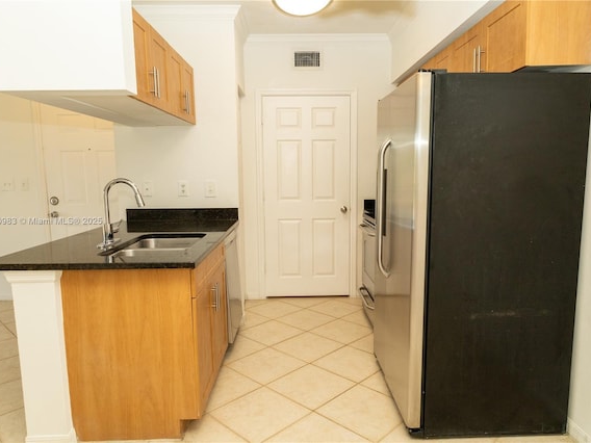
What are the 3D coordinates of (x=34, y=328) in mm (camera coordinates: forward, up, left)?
(1814, -472, 1153)

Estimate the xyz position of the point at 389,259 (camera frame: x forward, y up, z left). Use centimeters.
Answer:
(217, -20, -51)

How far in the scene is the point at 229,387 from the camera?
2434 millimetres

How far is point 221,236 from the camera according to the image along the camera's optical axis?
97.6 inches

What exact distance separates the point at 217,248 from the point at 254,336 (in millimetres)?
1035

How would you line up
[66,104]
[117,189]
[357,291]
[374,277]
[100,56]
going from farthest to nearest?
[357,291]
[117,189]
[374,277]
[66,104]
[100,56]

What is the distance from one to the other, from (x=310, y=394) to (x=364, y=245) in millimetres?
1539

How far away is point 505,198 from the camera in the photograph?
1.80 m

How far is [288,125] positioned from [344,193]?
0.86 metres

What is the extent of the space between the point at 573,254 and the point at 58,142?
4196mm

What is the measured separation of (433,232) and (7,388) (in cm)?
263

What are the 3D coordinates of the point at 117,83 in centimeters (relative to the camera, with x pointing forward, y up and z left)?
(178, 60, 78)

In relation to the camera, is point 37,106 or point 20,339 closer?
point 20,339

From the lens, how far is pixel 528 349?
1.88 m

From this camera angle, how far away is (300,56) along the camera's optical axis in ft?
12.5

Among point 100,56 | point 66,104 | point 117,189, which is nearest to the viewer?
point 100,56

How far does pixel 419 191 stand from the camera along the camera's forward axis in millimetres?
1773

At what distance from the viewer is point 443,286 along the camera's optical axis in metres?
1.84

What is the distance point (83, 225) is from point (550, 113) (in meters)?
3.90

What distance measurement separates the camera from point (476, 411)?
192 centimetres

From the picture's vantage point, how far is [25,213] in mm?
3967

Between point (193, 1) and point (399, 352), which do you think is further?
point (193, 1)

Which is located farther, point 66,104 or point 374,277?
point 374,277
